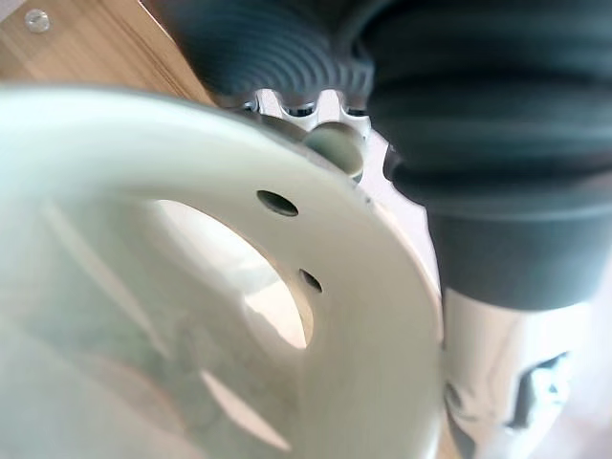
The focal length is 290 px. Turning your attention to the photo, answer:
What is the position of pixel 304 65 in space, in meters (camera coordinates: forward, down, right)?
(0.068, -0.040, -0.002)

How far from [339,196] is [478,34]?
0.153ft

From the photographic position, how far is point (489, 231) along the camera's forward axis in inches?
1.93

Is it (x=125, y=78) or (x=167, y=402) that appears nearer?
(x=167, y=402)

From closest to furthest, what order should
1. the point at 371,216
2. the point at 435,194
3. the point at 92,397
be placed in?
the point at 435,194, the point at 371,216, the point at 92,397

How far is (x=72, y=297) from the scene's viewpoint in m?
0.124

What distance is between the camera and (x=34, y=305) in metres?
0.112

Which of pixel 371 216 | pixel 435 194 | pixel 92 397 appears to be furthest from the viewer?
pixel 92 397

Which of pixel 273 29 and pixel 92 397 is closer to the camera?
pixel 273 29

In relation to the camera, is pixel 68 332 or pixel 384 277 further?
pixel 68 332

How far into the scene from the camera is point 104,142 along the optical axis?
0.228 ft

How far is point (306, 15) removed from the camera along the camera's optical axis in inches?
2.20

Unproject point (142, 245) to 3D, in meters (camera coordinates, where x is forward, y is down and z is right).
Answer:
(0.142, 0.004, -0.085)

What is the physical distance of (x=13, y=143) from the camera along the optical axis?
2.52 inches

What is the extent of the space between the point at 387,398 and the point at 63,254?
0.452 feet

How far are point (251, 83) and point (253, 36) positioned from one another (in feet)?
0.041

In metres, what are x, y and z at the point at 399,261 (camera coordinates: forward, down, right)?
(0.084, 0.007, 0.025)

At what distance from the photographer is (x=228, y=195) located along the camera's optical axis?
0.312 feet

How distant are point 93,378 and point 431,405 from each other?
0.125 m

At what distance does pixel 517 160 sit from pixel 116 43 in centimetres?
15.2

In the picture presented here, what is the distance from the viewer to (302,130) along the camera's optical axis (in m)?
0.104

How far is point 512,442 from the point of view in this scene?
62 mm
